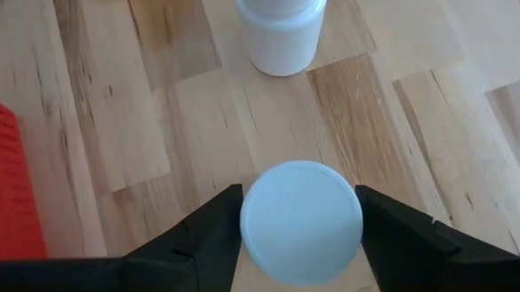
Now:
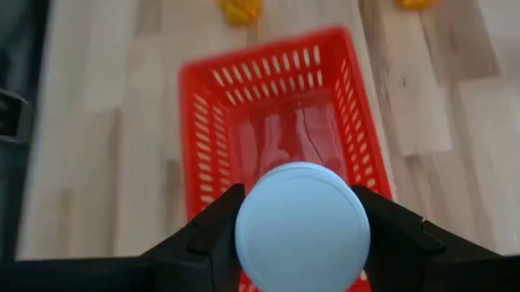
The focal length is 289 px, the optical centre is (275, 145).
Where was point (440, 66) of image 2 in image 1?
[153, 62]
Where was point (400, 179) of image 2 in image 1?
[109, 223]
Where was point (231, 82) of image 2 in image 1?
out of view
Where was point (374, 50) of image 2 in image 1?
[72, 51]
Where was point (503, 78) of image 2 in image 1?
[225, 68]
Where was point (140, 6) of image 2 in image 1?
out of view
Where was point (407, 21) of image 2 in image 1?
[112, 6]
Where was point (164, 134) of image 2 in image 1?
out of view
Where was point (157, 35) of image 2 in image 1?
out of view
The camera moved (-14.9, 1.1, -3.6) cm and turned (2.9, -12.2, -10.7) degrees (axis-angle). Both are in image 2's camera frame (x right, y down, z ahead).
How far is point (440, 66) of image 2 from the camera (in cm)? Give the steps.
In image 1: (153, 62)
Lens distortion: small
With the camera's turn undone = (153, 62) rotated by (-2.9, 12.2, 10.7) degrees = (236, 68)
Disparity in x = 236 - 440 = -204 px
Pixels from centre = 236 - 275 = -39 px
Depth = (focal length · move right - pixels from centre · move ahead) / disparity = (289 · (-14.9) - (-39) · (-3.6)) / (-204) = (-4306.1 - 140.4) / (-204) = -4446.5 / (-204) = 21.8 cm
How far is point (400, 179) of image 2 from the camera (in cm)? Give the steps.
In image 1: (109, 223)
Lens distortion: small
With the camera's turn undone = (109, 223) rotated by (-2.9, 12.2, 10.7) degrees = (170, 206)
Disparity in x = 170 - 400 = -230 px
Pixels from centre = 170 - 275 = -105 px
Depth = (focal length · move right - pixels from centre · move ahead) / disparity = (289 · (-14.9) - (-105) · (-3.6)) / (-230) = (-4306.1 - 378) / (-230) = -4684.1 / (-230) = 20.4 cm
